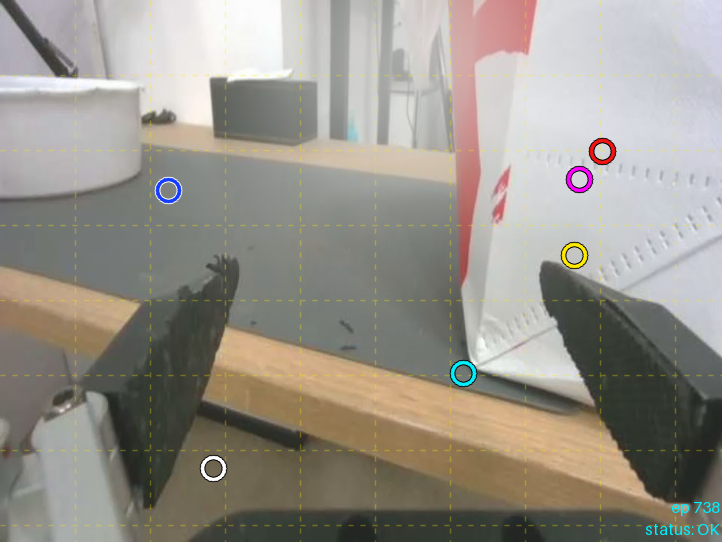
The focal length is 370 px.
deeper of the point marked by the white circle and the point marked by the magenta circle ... The point marked by the white circle.
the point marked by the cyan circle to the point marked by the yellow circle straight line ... 8.3 cm.
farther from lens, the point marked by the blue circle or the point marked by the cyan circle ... The point marked by the blue circle.
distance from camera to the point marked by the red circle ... 17.8 cm.
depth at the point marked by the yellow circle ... 19.3 cm.
